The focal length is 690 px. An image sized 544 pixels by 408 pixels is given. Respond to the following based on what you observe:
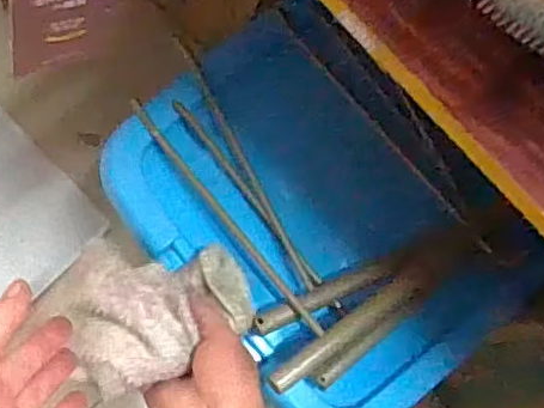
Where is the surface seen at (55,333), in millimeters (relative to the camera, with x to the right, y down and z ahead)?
(-124, 73, 379)

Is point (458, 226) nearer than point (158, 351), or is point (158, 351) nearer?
point (158, 351)

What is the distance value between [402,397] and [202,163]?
0.236 metres

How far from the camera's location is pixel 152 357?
0.422m

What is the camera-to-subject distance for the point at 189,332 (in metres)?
0.446

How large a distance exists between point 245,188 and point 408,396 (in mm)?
204

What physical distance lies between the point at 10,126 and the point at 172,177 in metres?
0.306

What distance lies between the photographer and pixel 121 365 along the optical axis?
0.413 metres

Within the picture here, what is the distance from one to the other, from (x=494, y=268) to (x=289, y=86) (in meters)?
0.207

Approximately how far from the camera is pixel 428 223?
514 millimetres

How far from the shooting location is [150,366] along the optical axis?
0.422m

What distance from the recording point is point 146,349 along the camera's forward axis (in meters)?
0.421

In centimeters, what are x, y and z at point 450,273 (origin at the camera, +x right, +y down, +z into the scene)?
(12.8, 5.3, 53.3)

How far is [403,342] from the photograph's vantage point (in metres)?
0.528

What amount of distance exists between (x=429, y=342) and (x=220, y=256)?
0.173 meters

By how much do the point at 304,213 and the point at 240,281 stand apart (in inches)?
3.83

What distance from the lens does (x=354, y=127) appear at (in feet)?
1.828

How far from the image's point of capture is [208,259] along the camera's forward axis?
19.14 inches

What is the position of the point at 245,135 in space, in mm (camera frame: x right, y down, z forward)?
(-23, -54, 579)
